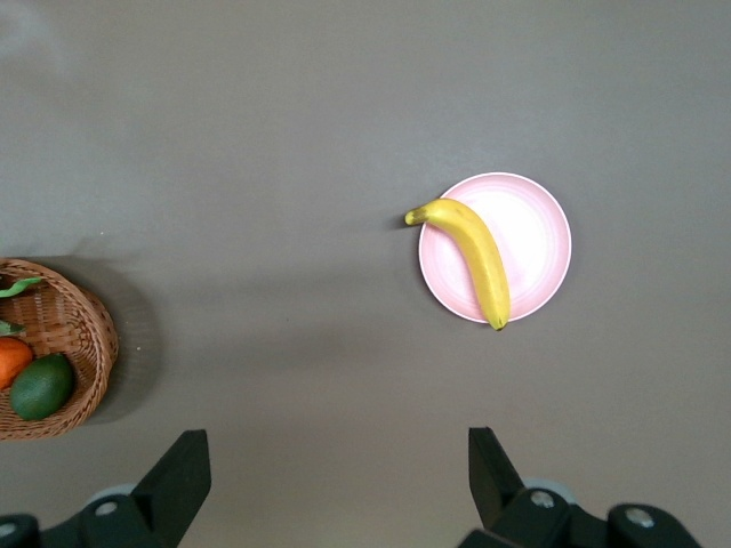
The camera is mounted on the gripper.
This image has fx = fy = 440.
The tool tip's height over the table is 17.6 in.
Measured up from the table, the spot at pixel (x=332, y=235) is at 0.0 in.
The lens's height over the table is 23.6 in.
